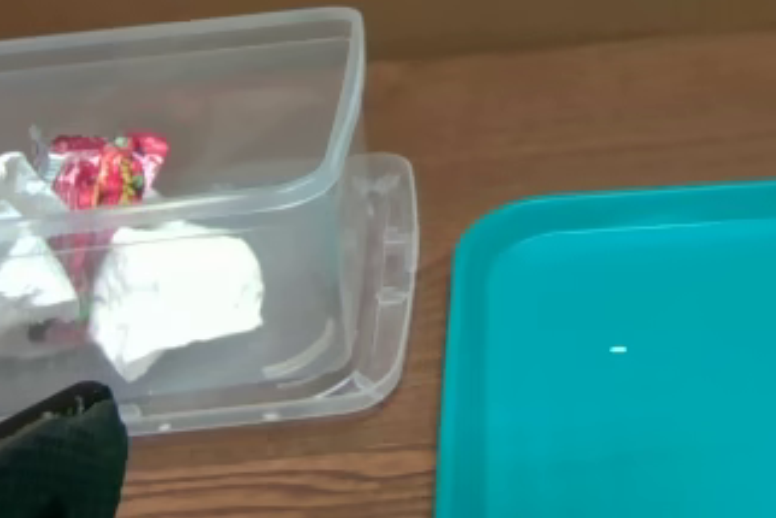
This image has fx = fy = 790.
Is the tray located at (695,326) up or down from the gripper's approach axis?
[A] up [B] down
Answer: [B]
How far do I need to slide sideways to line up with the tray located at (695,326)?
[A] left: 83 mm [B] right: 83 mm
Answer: [B]
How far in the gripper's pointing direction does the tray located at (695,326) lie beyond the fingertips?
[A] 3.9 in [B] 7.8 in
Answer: [B]
